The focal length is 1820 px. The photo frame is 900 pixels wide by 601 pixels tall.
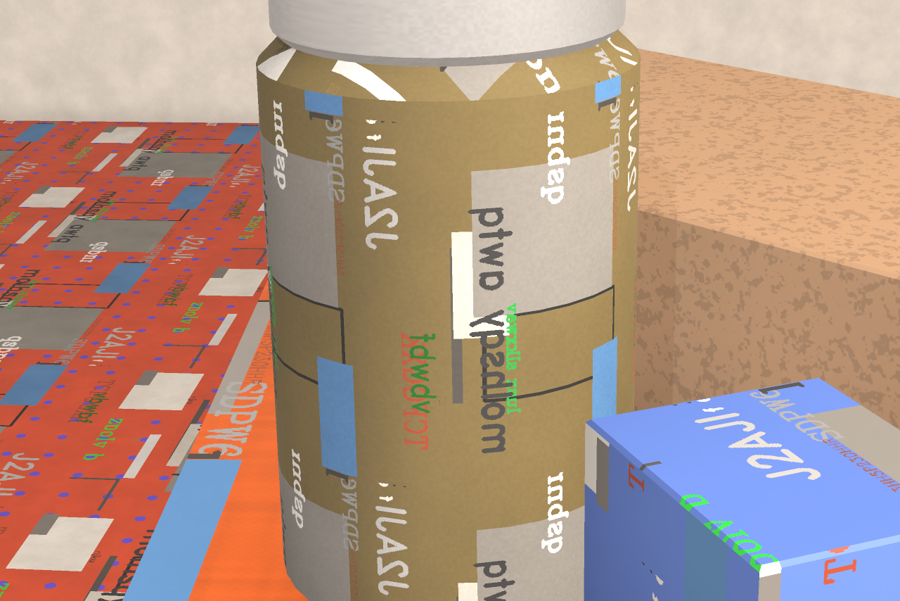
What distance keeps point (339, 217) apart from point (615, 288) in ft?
0.182

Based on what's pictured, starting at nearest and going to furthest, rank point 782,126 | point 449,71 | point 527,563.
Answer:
point 449,71
point 527,563
point 782,126

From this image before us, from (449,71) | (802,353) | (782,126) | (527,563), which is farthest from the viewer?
(782,126)

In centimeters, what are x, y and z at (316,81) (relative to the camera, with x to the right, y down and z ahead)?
(-2.4, -3.9, 32.5)

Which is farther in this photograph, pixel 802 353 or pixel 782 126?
pixel 782 126

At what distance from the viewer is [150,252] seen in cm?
269.1

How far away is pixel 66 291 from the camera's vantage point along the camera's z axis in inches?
99.90

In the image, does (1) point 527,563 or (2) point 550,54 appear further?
(1) point 527,563

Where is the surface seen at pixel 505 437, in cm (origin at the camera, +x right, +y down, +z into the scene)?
(1.0, 2.5, 33.8)

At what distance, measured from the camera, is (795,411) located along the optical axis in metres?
0.344

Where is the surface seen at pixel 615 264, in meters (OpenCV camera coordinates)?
(0.031, -0.007, 0.343)

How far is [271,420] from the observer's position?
1.529 ft

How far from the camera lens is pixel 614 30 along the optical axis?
33.4 centimetres

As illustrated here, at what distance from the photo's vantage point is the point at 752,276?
40.4 cm

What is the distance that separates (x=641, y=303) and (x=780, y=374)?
41mm

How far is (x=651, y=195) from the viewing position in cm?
43.2

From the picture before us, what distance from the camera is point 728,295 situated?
411 mm

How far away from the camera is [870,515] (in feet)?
0.993

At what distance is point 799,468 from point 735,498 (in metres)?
0.017

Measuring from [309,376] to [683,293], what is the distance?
0.364ft

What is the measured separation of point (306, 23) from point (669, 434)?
0.100 m

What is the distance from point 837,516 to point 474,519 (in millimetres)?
72

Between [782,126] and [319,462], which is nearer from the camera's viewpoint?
[319,462]
